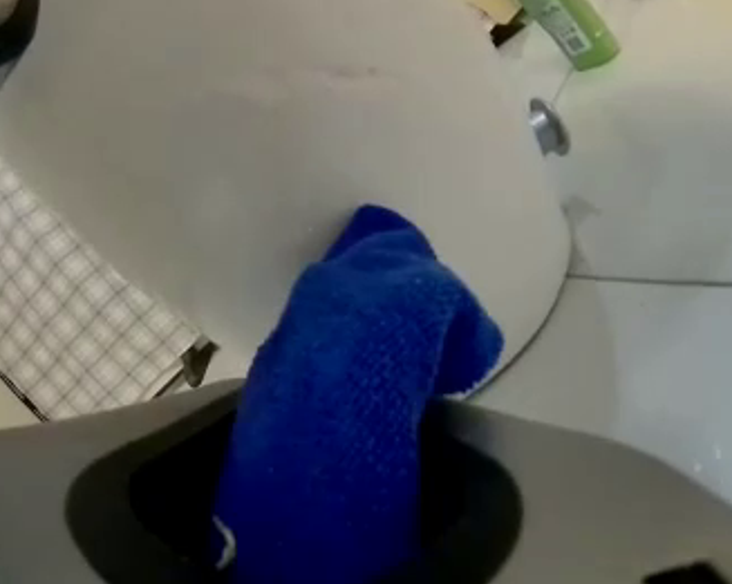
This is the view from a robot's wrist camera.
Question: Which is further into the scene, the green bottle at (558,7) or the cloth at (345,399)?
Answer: green bottle

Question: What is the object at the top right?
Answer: It is a green bottle or tube with a label on it.

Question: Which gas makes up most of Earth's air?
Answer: Nitrogen

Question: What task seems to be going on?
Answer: Wiping

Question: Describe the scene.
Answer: A gripper holds a bunched-up blue cloth against a smooth, whitish rounded surface. A green container with a label lies near the top right, beside pale tiles, and a checked cloth or panel is at the left. A small shiny metal fitting sits near the right edge of the rounded surface.

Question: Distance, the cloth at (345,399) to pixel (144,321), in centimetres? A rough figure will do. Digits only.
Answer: 81

